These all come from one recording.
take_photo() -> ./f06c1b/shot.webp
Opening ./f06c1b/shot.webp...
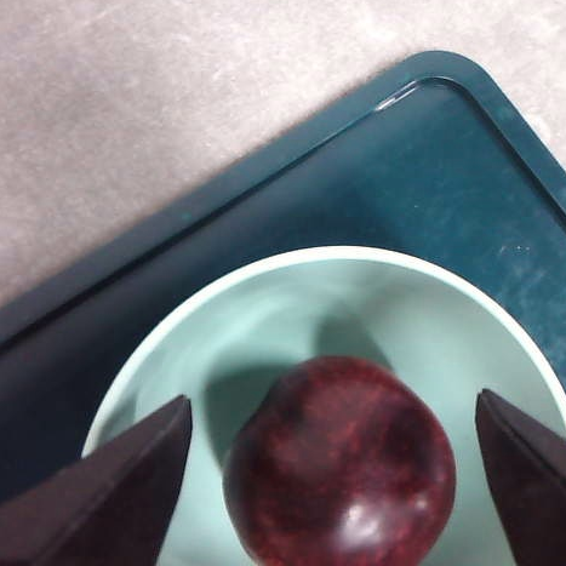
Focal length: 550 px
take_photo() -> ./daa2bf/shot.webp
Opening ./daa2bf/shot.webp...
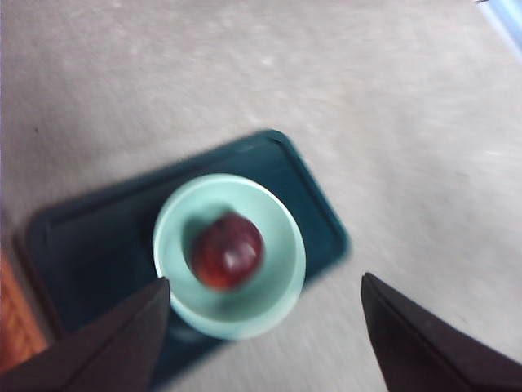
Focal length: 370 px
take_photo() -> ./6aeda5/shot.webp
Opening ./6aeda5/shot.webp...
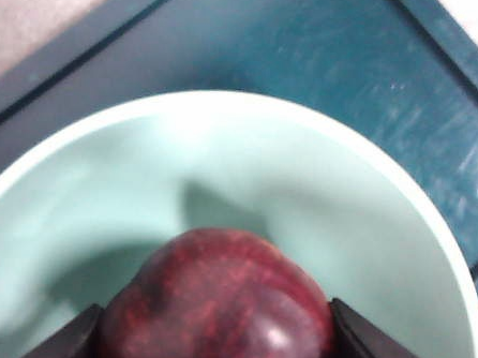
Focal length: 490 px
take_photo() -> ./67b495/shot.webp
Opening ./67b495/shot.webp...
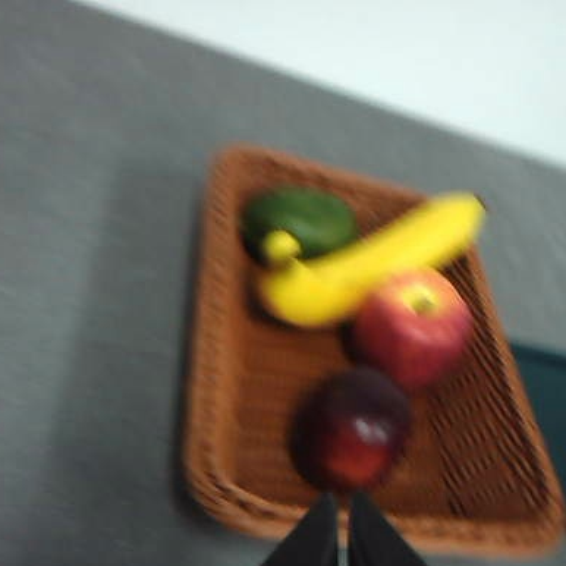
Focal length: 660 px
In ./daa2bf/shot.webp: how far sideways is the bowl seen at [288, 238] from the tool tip 1.8 cm right.
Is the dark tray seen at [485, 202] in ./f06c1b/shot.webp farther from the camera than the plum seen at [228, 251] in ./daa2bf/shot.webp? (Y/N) N.
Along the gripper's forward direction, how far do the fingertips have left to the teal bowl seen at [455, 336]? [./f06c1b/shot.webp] 4.0 cm.
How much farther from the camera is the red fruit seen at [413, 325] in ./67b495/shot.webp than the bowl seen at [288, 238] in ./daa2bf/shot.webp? 5.7 cm.
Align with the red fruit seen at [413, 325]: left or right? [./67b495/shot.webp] Right.
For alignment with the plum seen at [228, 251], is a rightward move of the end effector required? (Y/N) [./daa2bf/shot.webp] N.
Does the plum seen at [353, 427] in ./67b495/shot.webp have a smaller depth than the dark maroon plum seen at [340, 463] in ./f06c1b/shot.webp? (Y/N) N.
